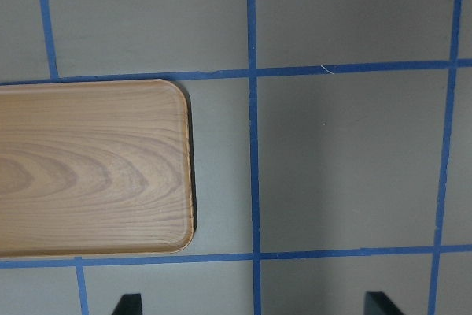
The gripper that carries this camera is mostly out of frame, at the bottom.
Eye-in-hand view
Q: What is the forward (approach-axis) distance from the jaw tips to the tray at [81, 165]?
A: 12.3 inches
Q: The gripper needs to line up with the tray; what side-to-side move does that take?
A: left 7.7 inches
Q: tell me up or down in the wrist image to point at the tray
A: up
